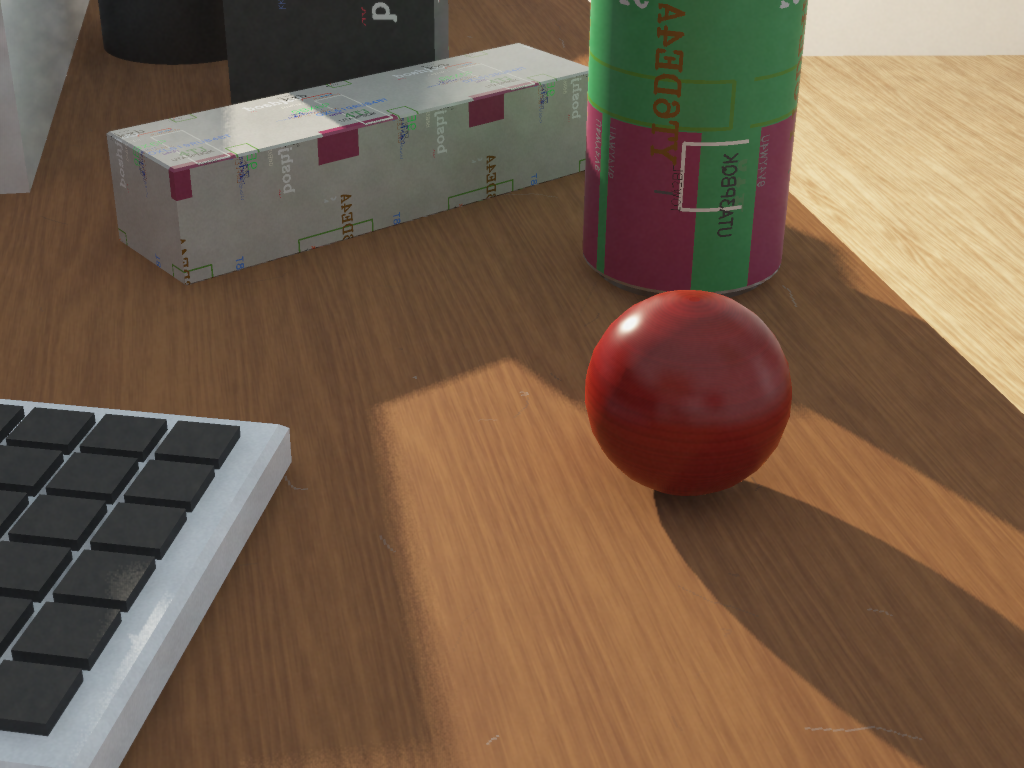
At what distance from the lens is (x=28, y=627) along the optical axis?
0.300 m

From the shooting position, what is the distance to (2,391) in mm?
421

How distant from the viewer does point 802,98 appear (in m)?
3.294

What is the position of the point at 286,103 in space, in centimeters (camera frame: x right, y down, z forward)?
(-7.9, -9.8, 52.4)

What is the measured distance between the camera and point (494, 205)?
0.548 meters

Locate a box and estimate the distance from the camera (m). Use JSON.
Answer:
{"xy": [344, 158], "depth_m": 0.504}

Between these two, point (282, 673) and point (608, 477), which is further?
point (608, 477)

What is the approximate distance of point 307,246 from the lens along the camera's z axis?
50.8 centimetres

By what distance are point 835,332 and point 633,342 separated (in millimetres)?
126

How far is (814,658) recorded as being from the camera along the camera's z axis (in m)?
0.320

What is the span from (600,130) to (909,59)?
331.1 centimetres

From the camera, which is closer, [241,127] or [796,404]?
[796,404]

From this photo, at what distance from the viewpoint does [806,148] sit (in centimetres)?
300.5

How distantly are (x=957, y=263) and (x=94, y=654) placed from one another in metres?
2.376

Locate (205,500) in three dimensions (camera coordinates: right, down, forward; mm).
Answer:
(-71, 27, 347)

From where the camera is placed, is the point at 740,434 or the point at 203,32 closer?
the point at 740,434

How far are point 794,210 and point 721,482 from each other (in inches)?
8.41

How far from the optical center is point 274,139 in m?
0.490
